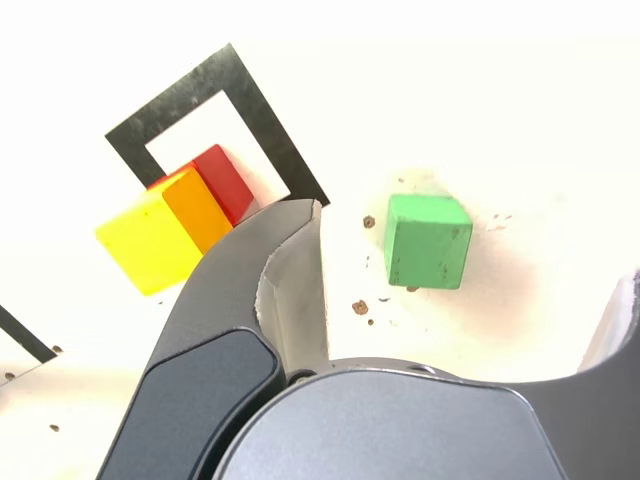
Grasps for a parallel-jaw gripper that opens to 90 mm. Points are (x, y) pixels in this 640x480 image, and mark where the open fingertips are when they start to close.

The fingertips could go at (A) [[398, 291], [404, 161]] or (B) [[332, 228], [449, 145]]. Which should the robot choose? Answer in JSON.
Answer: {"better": "A", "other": "slips"}

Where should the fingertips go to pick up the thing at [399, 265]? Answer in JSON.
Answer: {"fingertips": [[369, 229], [473, 235]]}

